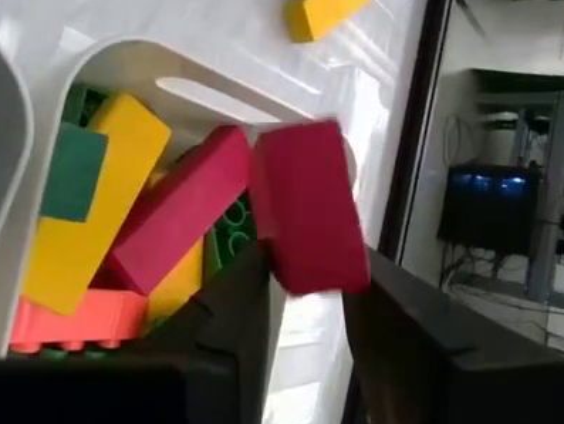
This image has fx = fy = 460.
**Question:** How far away from the viewer does the red block at (310,208) sit, in centimetres?
**Answer:** The depth is 8.3 centimetres.

**Question:** Looking through the gripper camera, what's the vertical distance between the gripper's aim line and the red block at (310,208), in centimetres?
**Answer:** Just 2.3 centimetres up.

